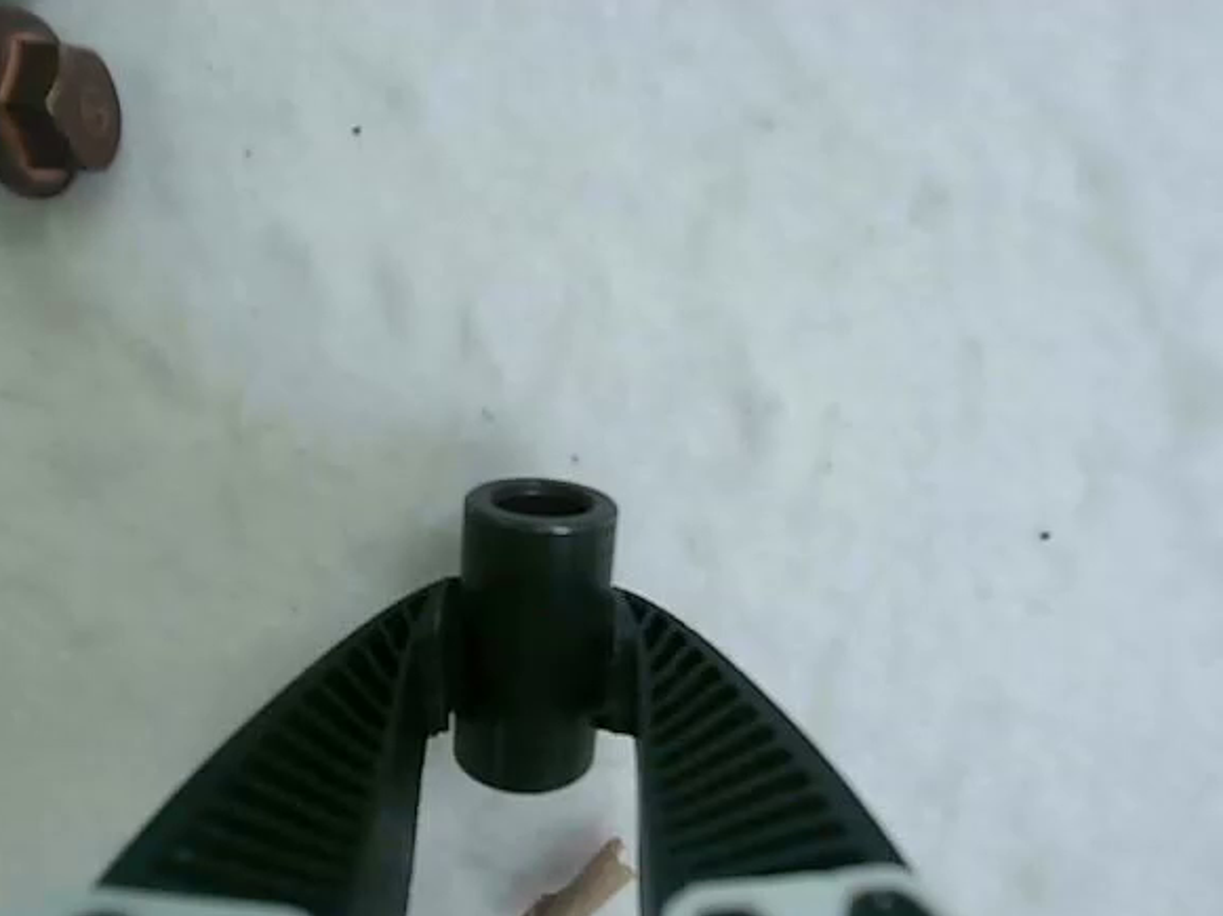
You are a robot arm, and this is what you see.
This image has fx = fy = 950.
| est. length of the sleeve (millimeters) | 40 |
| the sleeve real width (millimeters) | 19 |
